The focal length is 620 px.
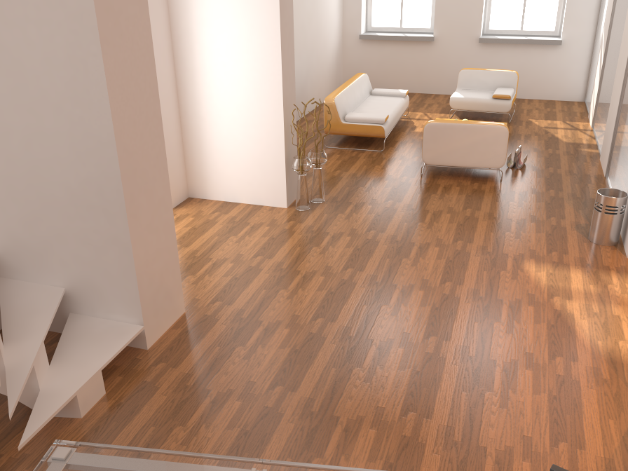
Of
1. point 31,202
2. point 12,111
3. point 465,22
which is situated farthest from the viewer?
point 465,22

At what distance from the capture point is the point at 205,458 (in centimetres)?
219

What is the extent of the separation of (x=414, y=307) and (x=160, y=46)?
3409 mm

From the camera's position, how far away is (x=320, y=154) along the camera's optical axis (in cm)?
623

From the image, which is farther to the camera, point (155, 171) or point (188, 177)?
point (188, 177)

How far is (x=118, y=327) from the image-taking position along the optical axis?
13.2 feet

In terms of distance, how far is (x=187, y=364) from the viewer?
3.95 m

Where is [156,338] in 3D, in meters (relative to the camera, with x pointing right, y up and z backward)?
(-1.06, -0.70, -4.20)

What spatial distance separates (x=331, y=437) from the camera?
3.33 meters

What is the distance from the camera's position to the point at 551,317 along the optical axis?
4.38m

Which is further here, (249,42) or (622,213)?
(249,42)

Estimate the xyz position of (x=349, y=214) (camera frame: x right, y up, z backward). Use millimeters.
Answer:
(351, 205, -6159)

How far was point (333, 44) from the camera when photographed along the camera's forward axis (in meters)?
11.0

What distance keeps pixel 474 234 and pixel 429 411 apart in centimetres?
254

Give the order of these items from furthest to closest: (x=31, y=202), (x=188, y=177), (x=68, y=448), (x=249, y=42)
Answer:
1. (x=188, y=177)
2. (x=249, y=42)
3. (x=31, y=202)
4. (x=68, y=448)

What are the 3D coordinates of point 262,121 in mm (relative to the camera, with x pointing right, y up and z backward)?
(-499, 1104, -6044)

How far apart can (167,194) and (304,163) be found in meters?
2.16

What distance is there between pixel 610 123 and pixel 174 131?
4.89 metres

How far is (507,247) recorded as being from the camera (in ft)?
17.8

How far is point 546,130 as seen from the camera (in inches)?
350

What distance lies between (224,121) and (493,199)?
9.42ft

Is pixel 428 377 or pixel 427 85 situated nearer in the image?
pixel 428 377

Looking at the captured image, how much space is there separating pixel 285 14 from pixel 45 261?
3.11 m
